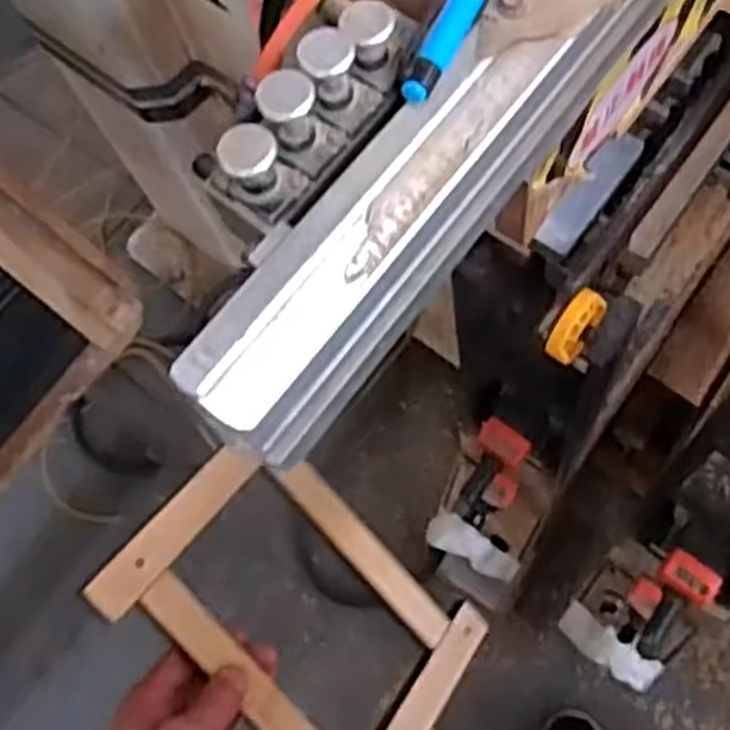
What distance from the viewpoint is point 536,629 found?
60.13 inches

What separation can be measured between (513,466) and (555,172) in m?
0.566

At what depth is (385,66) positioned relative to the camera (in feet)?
1.077

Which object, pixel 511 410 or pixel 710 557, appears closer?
pixel 710 557

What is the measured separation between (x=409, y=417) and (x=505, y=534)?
0.322m

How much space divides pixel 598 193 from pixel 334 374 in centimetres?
30.2

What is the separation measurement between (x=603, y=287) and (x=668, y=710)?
3.507 ft

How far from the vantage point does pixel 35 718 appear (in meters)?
1.551

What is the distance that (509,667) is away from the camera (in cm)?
151.8

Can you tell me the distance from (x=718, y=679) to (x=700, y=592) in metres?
0.664

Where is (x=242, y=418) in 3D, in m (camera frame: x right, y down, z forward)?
(-0.038, 0.015, 0.310)

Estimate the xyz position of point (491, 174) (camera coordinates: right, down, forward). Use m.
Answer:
(0.051, -0.076, 0.361)

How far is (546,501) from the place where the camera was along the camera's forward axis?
1.122m

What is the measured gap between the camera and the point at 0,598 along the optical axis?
5.643 ft

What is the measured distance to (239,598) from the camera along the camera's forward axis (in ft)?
5.221

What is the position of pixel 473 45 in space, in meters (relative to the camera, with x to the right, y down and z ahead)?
(0.041, -0.120, 0.333)

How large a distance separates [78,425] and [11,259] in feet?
3.388

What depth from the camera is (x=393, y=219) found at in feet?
1.060

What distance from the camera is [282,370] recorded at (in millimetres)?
315
